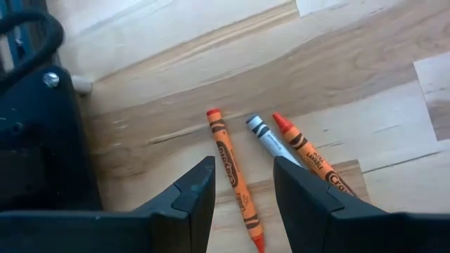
Is it true that the orange Crayola crayon seen at 222,139 is within 1 in of the gripper's pointing axis? Answer yes or no.

yes

the spot where the white crayon seen at 258,127 is: what camera-relative move (left/right, up/down, forward/back) gets the orange Crayola crayon seen at 222,139 there? In inches, please.

right: 0.8 in, up: 0.3 in, back: 0.2 in

